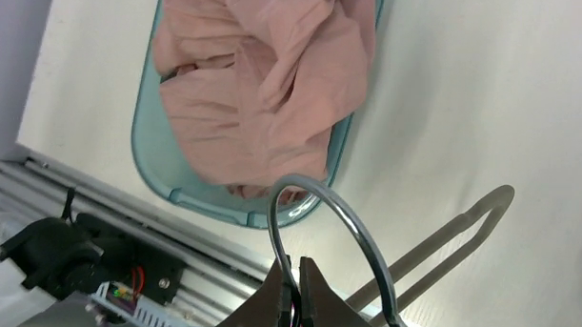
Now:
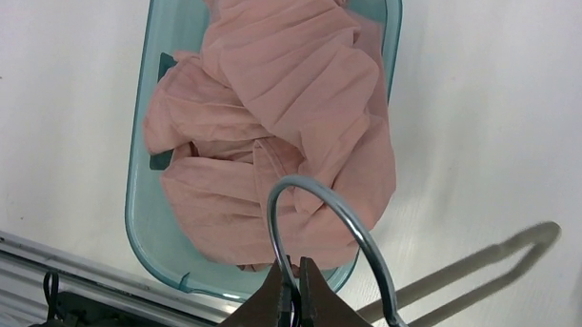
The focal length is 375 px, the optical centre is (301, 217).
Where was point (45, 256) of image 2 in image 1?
[76, 183]
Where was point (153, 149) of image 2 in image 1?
[160, 67]
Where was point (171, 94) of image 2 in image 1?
[174, 7]
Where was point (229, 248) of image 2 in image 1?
[217, 165]
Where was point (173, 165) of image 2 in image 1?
[174, 78]
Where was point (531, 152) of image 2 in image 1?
[540, 94]
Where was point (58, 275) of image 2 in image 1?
[78, 196]
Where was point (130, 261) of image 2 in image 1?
[142, 188]
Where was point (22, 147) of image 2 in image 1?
[69, 82]
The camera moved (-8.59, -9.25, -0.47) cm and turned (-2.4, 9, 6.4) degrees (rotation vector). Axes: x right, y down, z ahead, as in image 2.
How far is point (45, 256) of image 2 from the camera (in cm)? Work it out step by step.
In image 1: (76, 183)
Lens distortion: small
Without the rotation = (76, 183) rotated by (2.4, -9, -6.4) degrees = (-18, 194)
Parallax in x = -18 − 45 = -63 px
Pixels from centre = -18 − 301 = -319 px
Depth = (focal length × move right − pixels from centre × move ahead) / parallax = (375 × (-8.59) − (-319) × (-0.47)) / (-63) = (-3221.25 − 149.93) / (-63) = -3371.18 / (-63) = 53.5 cm
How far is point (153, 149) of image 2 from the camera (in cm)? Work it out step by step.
In image 1: (160, 67)
Lens distortion: small
Without the rotation = (160, 67) rotated by (2.4, -9, -6.4) degrees = (66, 57)
Parallax in y = 57 − 149 = -92 px
Pixels from centre = 57 − 217 = -160 px
Depth = (focal length × move down − pixels from centre × move ahead) / parallax = (375 × (-9.25) − (-160) × (-0.47)) / (-92) = (-3468.75 − 75.2) / (-92) = -3543.95 / (-92) = 38.5 cm
